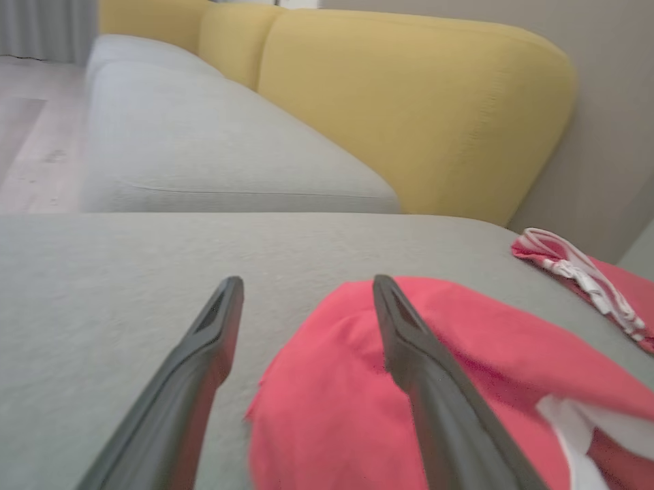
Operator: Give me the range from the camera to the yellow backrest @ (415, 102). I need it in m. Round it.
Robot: roughly 0.73 meters
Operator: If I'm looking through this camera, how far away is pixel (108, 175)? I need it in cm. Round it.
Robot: roughly 44 centimeters
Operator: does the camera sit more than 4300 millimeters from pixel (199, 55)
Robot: no
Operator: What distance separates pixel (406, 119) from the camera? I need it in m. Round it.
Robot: roughly 0.75 meters
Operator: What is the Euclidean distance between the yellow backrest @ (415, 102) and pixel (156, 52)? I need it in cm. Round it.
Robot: roughly 141 centimeters
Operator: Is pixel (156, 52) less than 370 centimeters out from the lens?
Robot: yes
